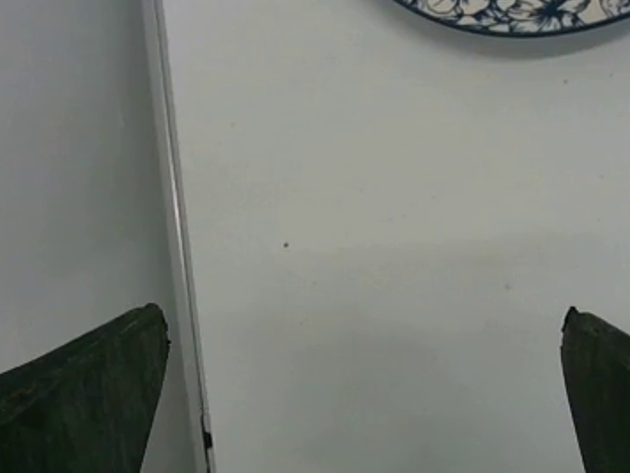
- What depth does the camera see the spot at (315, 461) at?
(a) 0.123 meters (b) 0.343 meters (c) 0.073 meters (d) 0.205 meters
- (b) 0.343 meters
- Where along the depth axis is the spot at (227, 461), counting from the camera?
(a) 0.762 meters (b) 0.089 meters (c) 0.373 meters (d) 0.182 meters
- (c) 0.373 meters
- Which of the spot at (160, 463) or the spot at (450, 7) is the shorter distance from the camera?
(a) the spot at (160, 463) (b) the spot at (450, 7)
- (b) the spot at (450, 7)
